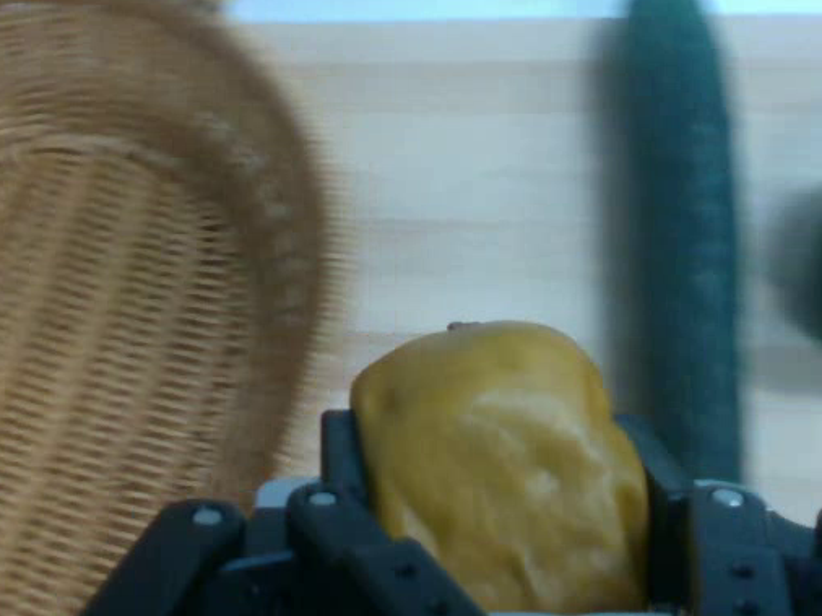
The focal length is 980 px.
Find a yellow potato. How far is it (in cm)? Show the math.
Location: (506, 462)
Opposite edges: (370, 478), (643, 462)
Span in the image = √((643 − 370)² + (478 − 462)²) = 273 px
Actual span ≈ 4.2 cm
Depth = focal length × actual span / span in the image = 980 × 4.2 / 273 = 15.1 cm
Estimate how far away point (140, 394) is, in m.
0.392
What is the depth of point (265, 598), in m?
0.132
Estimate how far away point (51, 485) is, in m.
0.388
